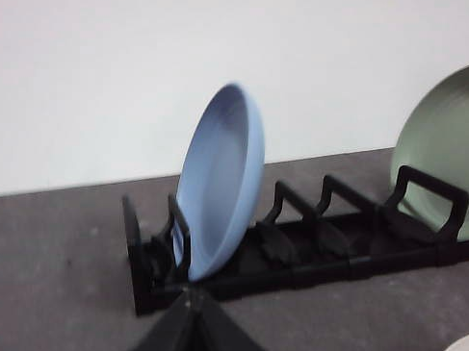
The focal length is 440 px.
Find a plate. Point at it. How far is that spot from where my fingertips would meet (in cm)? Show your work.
Where the fingertips would meet: at (194, 304), depth ~ 13.3 cm
Plate: at (219, 187), depth ~ 45.8 cm
Ahead = object depth - fingertip depth = 45.8 - 13.3 = 32.5 cm
Right of the fingertips ~ 2.5 cm
Down from the fingertips ~ -5.8 cm
Distance = sqrt(ahead**2 + right**2 + down**2) = sqrt(32.5**2 + 2.5**2 + (-5.8)**2) = 33.1 cm
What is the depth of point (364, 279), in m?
0.44
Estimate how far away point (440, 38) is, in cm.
77.3
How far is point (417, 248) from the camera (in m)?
0.46
